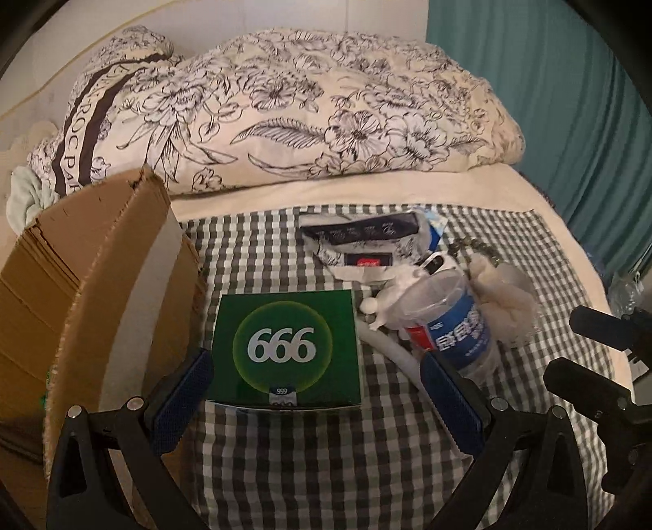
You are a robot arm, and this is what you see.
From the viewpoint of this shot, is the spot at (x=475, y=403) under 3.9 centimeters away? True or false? false
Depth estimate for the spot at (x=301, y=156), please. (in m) approx. 0.332 meters
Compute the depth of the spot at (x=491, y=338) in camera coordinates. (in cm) approx. 16.0 centimeters
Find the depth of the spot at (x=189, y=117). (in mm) approx. 281 millimeters
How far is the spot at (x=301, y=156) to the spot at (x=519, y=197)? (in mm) approx. 432 millimeters
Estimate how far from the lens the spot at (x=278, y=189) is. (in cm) approx. 36.6 centimeters
